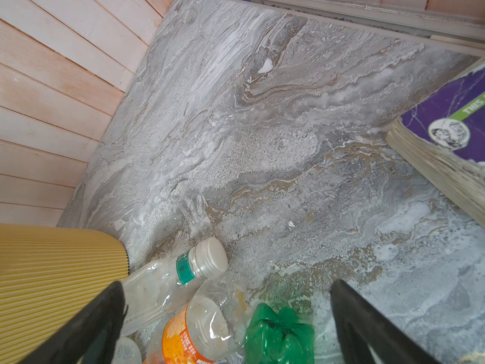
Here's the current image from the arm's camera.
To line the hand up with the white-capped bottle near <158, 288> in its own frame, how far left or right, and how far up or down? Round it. 8 cm left and 13 cm down
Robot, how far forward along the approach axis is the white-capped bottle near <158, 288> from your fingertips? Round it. about 10 cm
